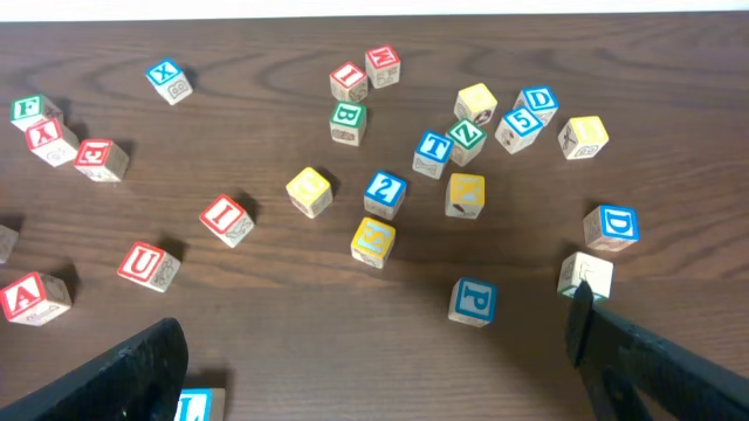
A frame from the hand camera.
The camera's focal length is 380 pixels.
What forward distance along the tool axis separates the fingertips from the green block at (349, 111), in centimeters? It's 31.5 centimeters.
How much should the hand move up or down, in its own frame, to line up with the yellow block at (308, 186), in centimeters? You'd move 5.3 centimeters down.
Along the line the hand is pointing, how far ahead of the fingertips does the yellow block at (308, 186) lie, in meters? Approx. 0.248 meters.
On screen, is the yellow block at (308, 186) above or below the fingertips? In the shot, the yellow block at (308, 186) is above the fingertips.
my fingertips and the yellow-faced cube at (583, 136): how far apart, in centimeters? Looks like 36.0 centimeters.
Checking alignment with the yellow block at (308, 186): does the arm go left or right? Left, judging by the image.
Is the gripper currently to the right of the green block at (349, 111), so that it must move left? Yes.
